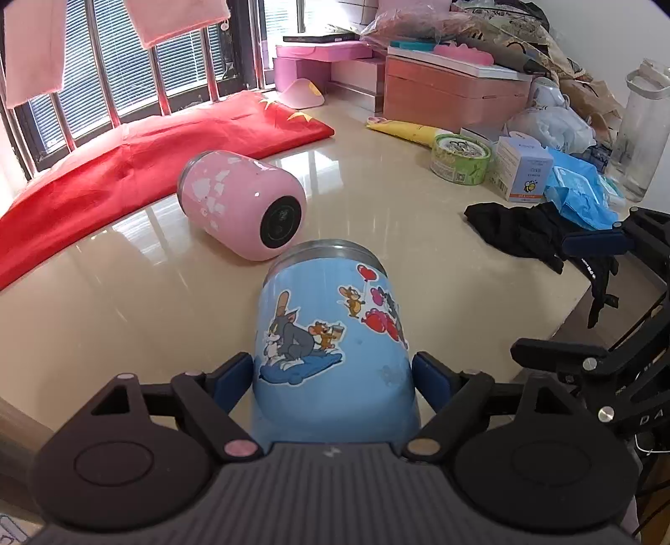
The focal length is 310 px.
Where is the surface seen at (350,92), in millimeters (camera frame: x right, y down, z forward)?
(39, -412, 603)

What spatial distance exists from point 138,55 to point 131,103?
5.19 inches

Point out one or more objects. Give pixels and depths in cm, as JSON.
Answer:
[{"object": "pink cup", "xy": [241, 203], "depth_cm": 22.6}, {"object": "beige table", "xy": [126, 302], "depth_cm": 25.4}, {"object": "blue cartoon-sticker cup", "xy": [335, 336], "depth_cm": 12.9}]

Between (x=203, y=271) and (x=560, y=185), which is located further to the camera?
(x=560, y=185)

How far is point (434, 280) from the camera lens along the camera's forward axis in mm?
262

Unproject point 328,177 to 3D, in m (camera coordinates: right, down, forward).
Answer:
(-0.006, -0.130, 0.382)

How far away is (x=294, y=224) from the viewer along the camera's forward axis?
26.6cm

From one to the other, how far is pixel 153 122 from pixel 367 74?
0.463 metres

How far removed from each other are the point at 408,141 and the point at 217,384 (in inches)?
18.24

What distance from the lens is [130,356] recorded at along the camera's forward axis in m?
0.215

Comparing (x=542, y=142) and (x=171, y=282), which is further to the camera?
(x=542, y=142)

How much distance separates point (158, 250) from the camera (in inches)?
11.87

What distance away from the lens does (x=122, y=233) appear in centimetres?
33.0

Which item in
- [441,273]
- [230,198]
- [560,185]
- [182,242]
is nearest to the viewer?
[230,198]

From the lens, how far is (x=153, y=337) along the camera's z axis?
0.748ft

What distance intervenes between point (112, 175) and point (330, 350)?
1.647ft

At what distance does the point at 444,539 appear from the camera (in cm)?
3.4

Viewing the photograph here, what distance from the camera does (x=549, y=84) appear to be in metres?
0.443
